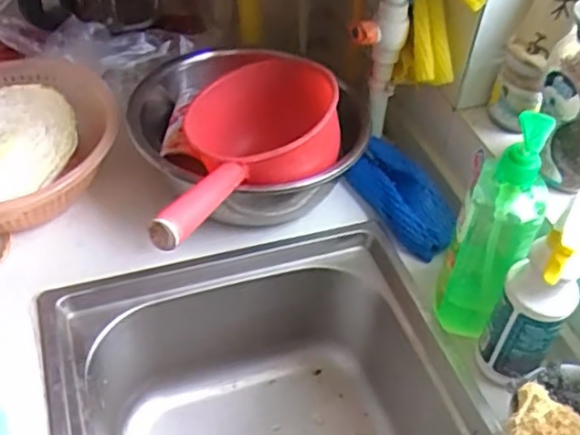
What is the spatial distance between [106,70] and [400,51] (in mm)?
387

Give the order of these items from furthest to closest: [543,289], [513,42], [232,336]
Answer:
[232,336] → [513,42] → [543,289]

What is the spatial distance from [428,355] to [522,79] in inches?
13.02

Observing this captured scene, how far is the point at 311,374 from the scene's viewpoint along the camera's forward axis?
87.5cm

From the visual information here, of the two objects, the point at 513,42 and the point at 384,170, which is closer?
the point at 513,42

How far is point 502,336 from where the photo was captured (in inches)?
24.29

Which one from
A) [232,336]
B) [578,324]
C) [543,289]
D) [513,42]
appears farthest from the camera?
[232,336]

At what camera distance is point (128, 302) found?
740mm

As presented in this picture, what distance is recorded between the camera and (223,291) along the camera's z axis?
0.78 meters

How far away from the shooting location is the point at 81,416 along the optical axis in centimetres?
63.9

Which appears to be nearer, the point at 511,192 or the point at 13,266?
the point at 511,192

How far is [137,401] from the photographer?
81.0 cm

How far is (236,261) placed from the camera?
2.540 feet

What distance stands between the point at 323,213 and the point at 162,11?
490mm

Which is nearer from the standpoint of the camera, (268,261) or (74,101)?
(268,261)

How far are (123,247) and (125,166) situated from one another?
10.5 centimetres

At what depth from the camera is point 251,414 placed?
2.750 feet

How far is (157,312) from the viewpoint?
761 millimetres

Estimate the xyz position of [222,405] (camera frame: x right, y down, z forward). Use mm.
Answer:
(-86, 238, 837)

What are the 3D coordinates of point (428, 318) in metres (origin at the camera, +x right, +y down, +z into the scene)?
(0.154, 0.112, 0.721)

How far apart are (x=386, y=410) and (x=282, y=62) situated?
0.46 metres

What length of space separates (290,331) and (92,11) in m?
0.65

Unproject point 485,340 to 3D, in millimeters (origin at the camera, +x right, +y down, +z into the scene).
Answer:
(199, 125, 661)
